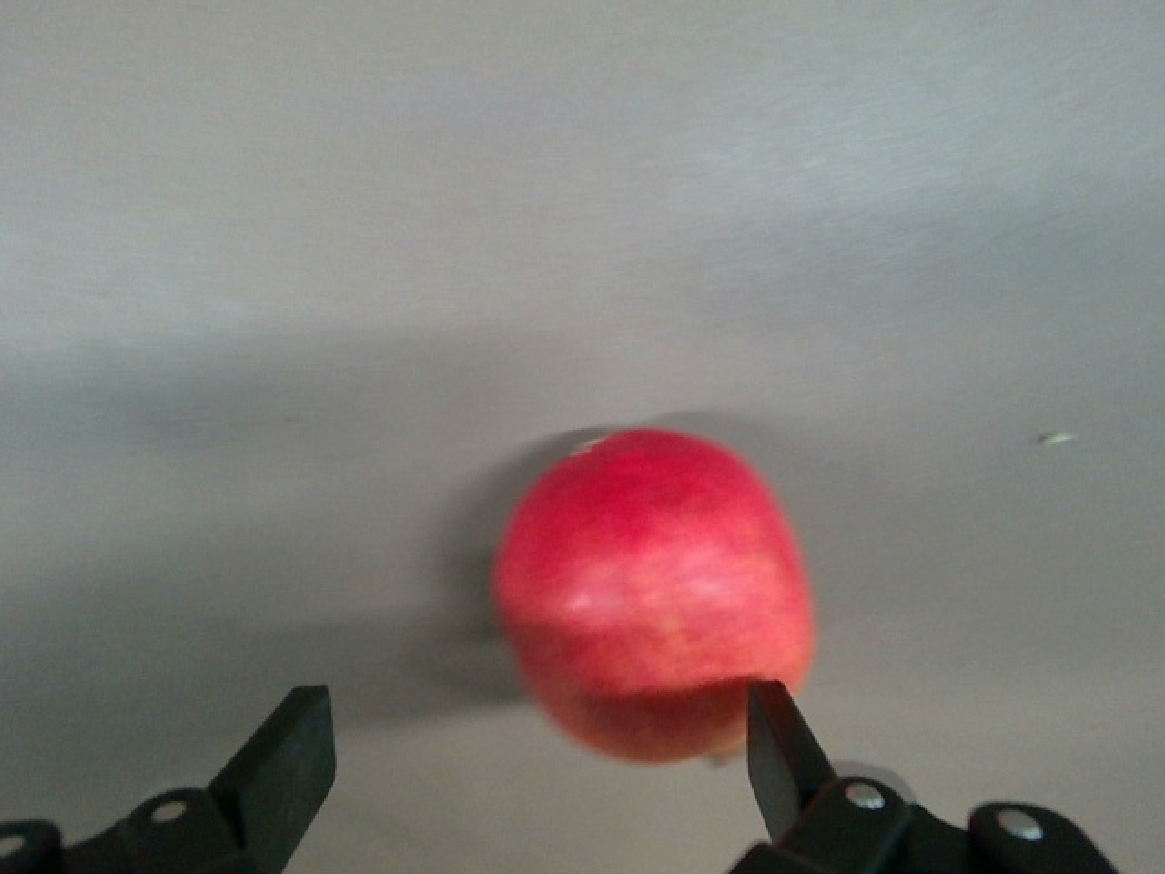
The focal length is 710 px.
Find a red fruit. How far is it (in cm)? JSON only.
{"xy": [652, 587], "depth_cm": 16.1}
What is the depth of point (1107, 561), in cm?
21.4
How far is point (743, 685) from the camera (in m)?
0.169
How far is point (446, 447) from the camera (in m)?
0.195
